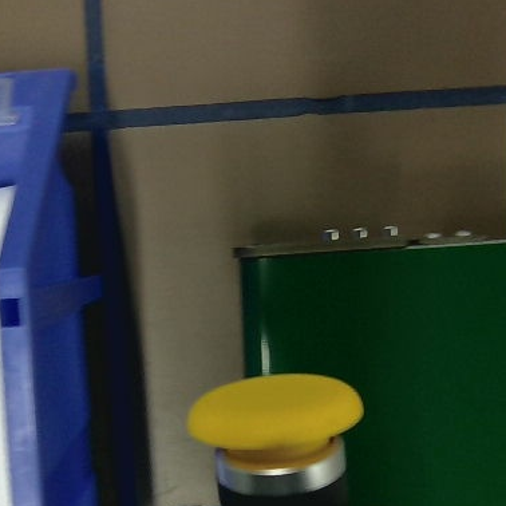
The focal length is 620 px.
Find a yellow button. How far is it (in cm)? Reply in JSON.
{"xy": [277, 412], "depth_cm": 14.9}
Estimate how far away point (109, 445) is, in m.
0.375
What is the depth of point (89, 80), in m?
0.347
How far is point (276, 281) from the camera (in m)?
0.295
